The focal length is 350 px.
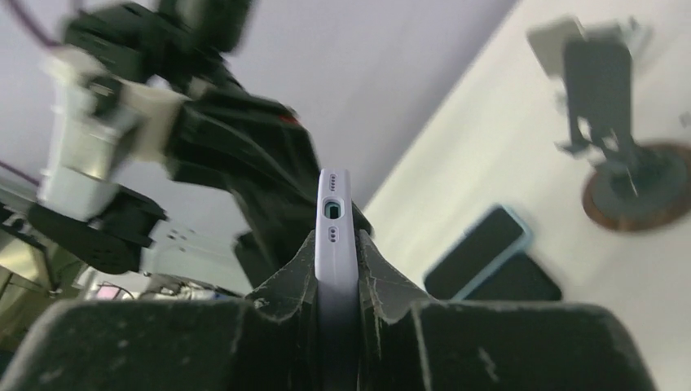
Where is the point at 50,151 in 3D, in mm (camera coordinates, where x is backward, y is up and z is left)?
(-688, 89, 579)

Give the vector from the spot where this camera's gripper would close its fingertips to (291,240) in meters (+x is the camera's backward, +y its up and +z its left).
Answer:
(-0.109, -0.015, 0.037)

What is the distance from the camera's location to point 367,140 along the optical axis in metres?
0.781

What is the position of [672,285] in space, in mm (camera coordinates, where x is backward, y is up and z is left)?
(-262, -66, -246)

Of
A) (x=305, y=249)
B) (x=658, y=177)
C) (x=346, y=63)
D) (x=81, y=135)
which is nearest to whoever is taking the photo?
(x=305, y=249)

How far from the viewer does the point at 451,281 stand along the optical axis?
0.435m

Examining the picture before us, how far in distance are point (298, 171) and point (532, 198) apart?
290 mm

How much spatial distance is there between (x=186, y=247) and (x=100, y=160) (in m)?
0.260

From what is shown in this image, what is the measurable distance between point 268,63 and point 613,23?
54.7 cm

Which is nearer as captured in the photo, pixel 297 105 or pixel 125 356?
pixel 125 356

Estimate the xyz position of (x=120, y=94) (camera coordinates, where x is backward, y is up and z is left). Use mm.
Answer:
(-215, 63, 138)

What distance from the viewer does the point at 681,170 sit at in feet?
0.943

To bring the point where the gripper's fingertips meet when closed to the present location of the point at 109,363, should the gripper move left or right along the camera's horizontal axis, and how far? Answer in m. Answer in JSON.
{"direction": "left", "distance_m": 0.019}

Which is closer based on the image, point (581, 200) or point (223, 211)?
point (581, 200)

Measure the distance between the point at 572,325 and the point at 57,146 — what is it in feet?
0.878

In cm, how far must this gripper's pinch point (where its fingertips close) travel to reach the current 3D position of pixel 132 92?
17.0

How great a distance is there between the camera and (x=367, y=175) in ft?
2.668

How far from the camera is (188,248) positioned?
451 mm

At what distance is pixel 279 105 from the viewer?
0.956ft

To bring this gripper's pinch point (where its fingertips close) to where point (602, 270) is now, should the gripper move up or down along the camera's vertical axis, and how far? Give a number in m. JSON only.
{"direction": "down", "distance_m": 0.048}

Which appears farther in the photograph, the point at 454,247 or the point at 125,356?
the point at 454,247

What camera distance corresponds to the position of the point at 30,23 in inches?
23.75

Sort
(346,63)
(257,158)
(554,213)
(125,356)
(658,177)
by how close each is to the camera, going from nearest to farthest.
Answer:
(125,356) → (257,158) → (658,177) → (554,213) → (346,63)

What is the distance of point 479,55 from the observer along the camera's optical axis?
0.691 metres

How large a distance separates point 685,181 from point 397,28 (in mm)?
559

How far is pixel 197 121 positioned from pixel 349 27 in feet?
1.797

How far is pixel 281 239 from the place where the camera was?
0.844 feet
